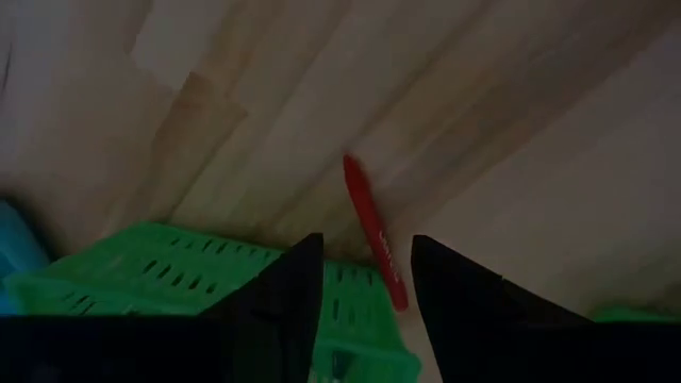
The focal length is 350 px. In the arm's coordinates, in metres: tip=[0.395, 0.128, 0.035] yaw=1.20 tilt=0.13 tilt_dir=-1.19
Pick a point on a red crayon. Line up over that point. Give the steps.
Red crayon: pixel (372, 229)
Spot straight below the gripper: (376, 193)
Offset right in the picture ≈ -0.001 m
Offset up in the picture ≈ -0.017 m
Picture right, in the arm's axes = (cos(yaw), sin(yaw)) = (cos(1.20), sin(1.20)) = (0.362, 0.932)
Picture up, in the arm's axes = (-sin(yaw), cos(yaw)) = (-0.932, 0.362)
Move = offset right × picture right + offset up × picture up = -0.001 × (0.362, 0.932) + (-0.017) × (-0.932, 0.362) = (0.015, -0.007) m
Goal = tip + move = (0.395, 0.128) + (0.015, -0.007) = (0.410, 0.121) m
Length of the move = √(0.015² + (-0.007)²) = 0.017 m
Lined up already (within 0.02 m)? 0.017 < 0.02, so yes
